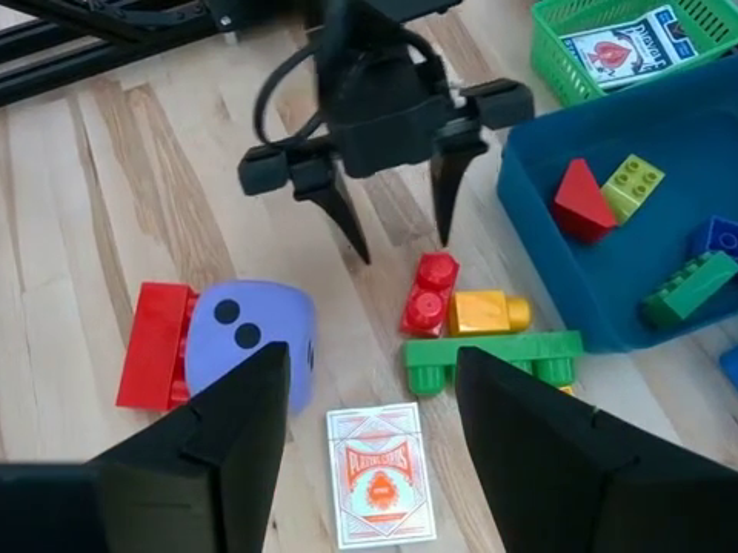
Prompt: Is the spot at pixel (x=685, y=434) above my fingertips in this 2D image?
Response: no

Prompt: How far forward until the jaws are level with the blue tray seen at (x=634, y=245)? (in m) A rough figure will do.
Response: 0.30

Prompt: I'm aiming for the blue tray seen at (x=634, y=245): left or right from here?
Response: right

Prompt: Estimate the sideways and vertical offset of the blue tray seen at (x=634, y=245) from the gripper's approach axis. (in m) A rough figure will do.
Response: right: 0.25, down: 0.06

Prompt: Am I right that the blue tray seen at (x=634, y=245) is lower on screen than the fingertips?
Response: no

